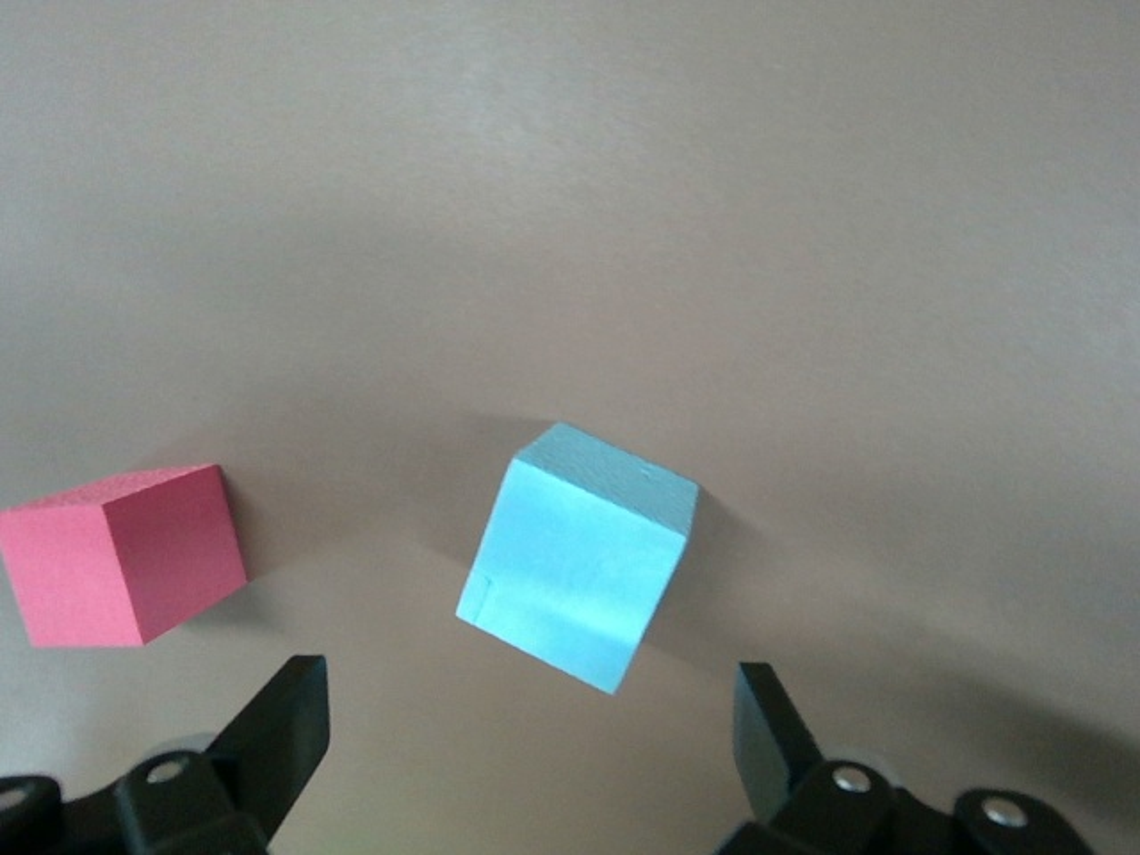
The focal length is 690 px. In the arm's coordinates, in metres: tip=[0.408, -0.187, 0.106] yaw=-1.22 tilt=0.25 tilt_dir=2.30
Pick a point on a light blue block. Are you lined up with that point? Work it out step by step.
Light blue block: at (588, 526)
Where the gripper would land: (583, 602)
Gap right in the image ≈ 0.002 m
Gap up in the image ≈ 0.025 m
Image right, in the arm's axes = (cos(yaw), sin(yaw)) = (cos(-1.22), sin(-1.22)) = (0.344, -0.939)
Image up, in the arm's axes = (-sin(yaw), cos(yaw)) = (0.939, 0.344)
Move = gap right * image right + gap up * image up = 0.002 * (0.344, -0.939) + 0.025 * (0.939, 0.344) = (0.024, 0.007) m
Target = tip + move = (0.408, -0.187) + (0.024, 0.007) = (0.432, -0.180) m
Distance to move = sqrt(0.024^2 + 0.007^2) = 0.025 m
Lined up (within 0.02 m)? 0.025 >= 0.02, so no
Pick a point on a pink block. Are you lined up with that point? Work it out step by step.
Pink block: at (116, 560)
Where the gripper would land: (583, 602)
Gap right in the image ≈ -0.184 m
Gap up in the image ≈ 0.000 m
Image right, in the arm's axes = (cos(yaw), sin(yaw)) = (cos(-1.22), sin(-1.22)) = (0.344, -0.939)
Image up, in the arm's axes = (-sin(yaw), cos(yaw)) = (0.939, 0.344)
Move = gap right * image right + gap up * image up = -0.184 * (0.344, -0.939) + 0.000 * (0.939, 0.344) = (-0.063, 0.173) m
Target = tip + move = (0.408, -0.187) + (-0.063, 0.173) = (0.345, -0.014) m
Distance to move = sqrt((-0.063)^2 + 0.173^2) = 0.184 m
Lined up (within 0.02 m)? 0.184 >= 0.02, so no
